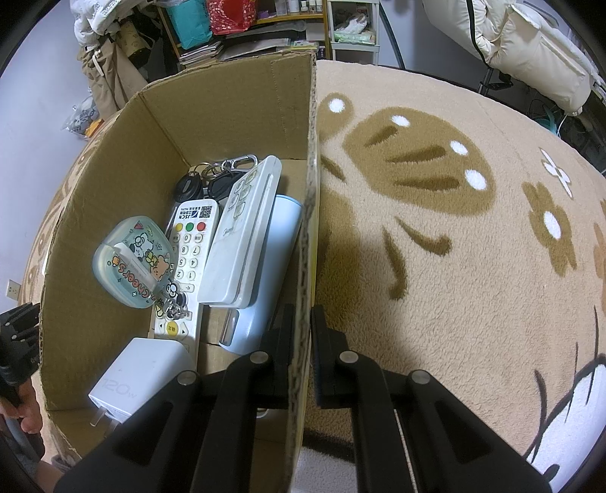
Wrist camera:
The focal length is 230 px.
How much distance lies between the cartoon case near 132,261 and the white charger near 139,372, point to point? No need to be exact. about 70 millimetres
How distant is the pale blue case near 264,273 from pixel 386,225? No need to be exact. about 102 millimetres
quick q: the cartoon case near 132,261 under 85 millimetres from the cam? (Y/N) N
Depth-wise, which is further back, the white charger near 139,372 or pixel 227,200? pixel 227,200
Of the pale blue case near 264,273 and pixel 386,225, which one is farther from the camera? pixel 386,225
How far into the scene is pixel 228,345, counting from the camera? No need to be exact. about 133 millimetres
